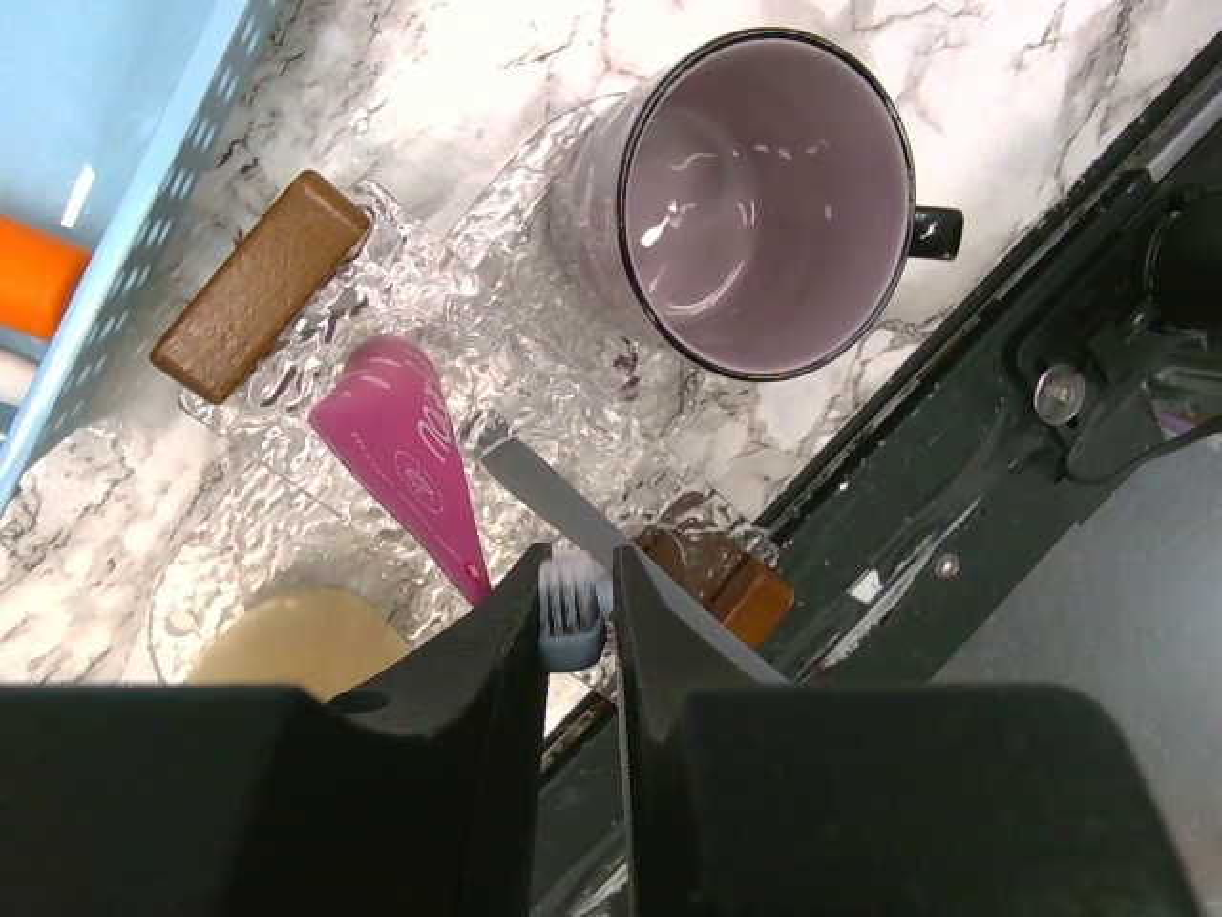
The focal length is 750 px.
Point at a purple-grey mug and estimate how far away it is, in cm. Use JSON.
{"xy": [736, 214], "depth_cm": 27.6}
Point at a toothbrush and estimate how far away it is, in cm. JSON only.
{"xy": [506, 457], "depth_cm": 22.0}
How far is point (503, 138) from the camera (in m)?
0.255
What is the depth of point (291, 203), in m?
0.173
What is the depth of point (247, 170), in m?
0.234
